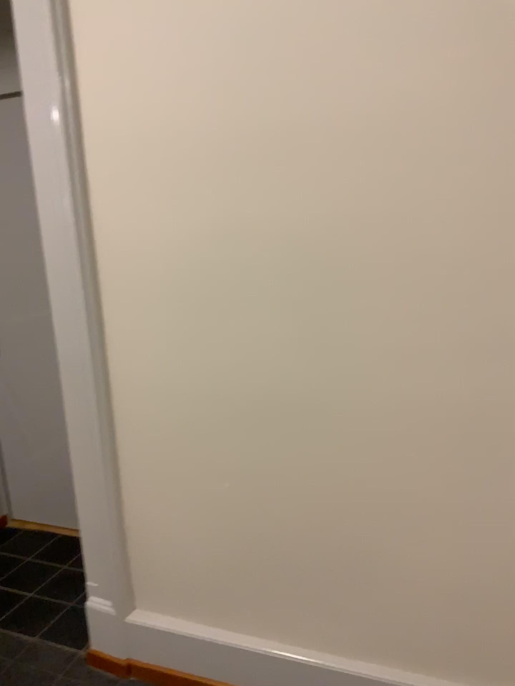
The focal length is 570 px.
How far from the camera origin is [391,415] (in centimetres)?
139

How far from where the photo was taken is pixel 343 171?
4.32ft

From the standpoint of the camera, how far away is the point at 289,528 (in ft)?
5.12

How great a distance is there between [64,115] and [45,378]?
1.46 meters

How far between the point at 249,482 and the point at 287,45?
1.11 meters

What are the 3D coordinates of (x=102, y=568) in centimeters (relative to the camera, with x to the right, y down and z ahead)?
(-49, 74, 181)

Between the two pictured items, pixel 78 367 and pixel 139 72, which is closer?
pixel 139 72

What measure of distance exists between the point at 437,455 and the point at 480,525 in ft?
0.63

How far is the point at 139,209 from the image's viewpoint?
1.53 metres

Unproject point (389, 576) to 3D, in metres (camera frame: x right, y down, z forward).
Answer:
(0.35, 0.63, 1.48)

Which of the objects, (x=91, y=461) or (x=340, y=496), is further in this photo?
(x=91, y=461)

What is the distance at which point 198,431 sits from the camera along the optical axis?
1604mm

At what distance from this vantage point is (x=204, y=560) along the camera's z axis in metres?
1.70

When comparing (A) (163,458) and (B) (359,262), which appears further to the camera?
(A) (163,458)

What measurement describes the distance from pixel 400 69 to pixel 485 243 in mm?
420

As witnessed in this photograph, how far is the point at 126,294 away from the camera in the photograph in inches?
63.1

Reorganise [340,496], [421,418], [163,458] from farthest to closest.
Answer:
[163,458] > [340,496] > [421,418]

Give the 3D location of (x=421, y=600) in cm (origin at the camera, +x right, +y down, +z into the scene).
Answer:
(42, 68, 146)

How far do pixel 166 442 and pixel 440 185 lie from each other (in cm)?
101

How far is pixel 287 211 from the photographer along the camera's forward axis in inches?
54.4

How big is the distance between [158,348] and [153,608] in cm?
87

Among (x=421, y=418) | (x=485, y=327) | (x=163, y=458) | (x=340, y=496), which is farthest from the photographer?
(x=163, y=458)

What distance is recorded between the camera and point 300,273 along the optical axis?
1.40 metres
